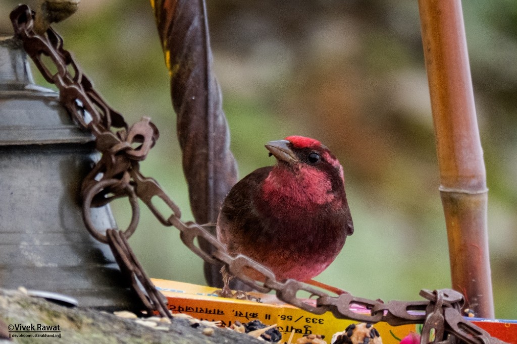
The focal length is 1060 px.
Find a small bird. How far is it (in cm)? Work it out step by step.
Position in the image: (289, 212)
Edge pixels: (227, 295), (327, 148)
Size in pixels = sqrt((327 - 227)**2 + (295 - 148)**2) = 178 px
Actual size ~ 7.7 cm
Distance from the camera = focal length * actual size / size in pixels = 1060 * 7.7 / 178 = 45.9 cm
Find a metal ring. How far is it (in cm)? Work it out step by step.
Position in the image: (89, 206)
Edge pixels: (83, 206), (139, 213)
Size in pixels = sqrt((139 - 83)**2 + (213 - 206)**2) = 56 px
Actual size ~ 2.0 cm
Distance from the camera = focal length * actual size / size in pixels = 1060 * 2.0 / 56 = 37.9 cm
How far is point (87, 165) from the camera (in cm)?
40.1
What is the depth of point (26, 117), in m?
0.391
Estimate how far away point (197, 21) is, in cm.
47.0
